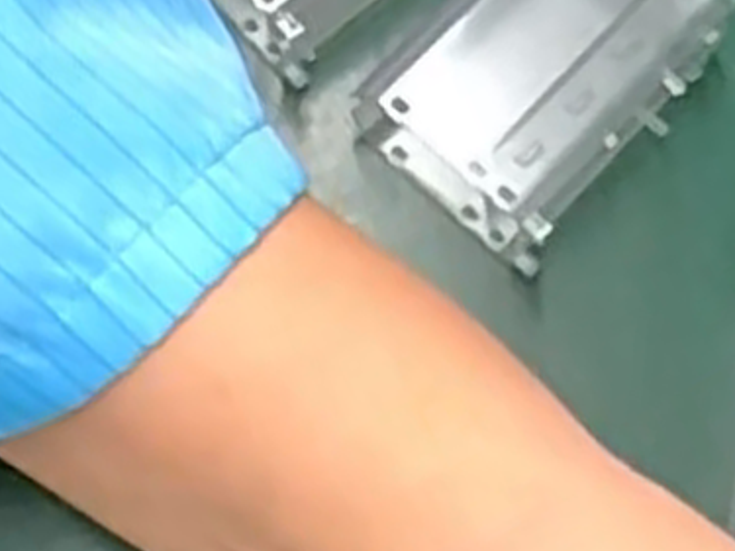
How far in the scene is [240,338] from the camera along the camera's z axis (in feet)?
0.650

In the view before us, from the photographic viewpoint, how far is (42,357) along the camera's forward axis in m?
0.201

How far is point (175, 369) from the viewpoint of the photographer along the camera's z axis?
19.8 cm

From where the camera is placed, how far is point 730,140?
0.277m

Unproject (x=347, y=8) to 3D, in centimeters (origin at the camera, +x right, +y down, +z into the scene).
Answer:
(-0.4, -4.8, 27.7)

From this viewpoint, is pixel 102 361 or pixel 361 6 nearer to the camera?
pixel 102 361

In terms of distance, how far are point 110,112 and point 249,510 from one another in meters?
0.054

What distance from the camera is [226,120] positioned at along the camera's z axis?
0.214 m

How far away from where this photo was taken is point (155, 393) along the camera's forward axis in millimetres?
199

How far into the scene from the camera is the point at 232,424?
196 millimetres

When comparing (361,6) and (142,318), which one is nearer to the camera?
(142,318)

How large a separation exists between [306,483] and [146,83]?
0.188ft

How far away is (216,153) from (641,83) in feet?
0.280

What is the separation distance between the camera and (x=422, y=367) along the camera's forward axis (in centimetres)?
20.0

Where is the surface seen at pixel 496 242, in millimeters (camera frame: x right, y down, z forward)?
(22, -6, 269)

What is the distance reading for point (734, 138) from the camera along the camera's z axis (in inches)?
10.91

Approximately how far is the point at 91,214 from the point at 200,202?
1.4 centimetres

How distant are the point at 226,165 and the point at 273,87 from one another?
7.9 cm

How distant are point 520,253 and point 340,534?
0.086 m

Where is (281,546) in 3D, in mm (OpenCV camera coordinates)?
(-11, 34, 200)
